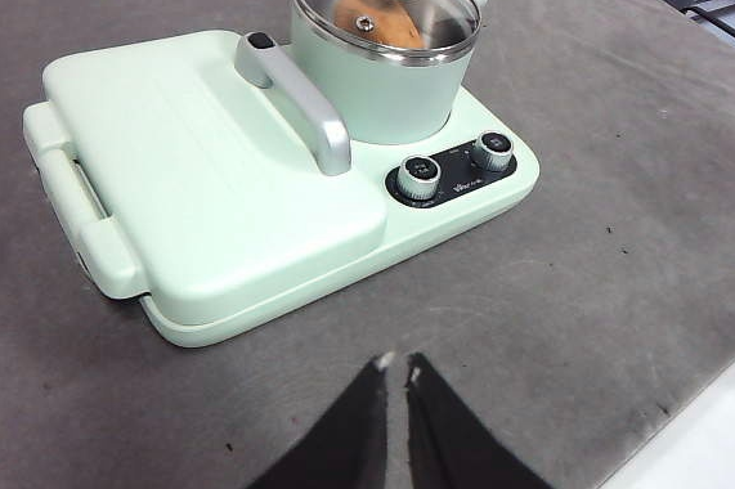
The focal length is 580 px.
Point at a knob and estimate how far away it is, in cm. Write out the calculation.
Position in the image: (418, 174)
Endpoints: (418, 156), (418, 200)
Size in the image = 200 − 156 = 44 px
True size ≈ 3.7 cm
Depth = focal length × true size ÷ size in the image = 580 × 3.7 ÷ 44 = 48.8 cm
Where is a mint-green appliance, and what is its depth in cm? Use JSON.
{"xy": [215, 188], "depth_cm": 38.8}
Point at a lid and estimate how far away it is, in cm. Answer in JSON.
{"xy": [381, 4], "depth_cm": 47.7}
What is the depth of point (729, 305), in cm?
54.1
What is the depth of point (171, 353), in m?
0.403
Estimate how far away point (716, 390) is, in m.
0.473
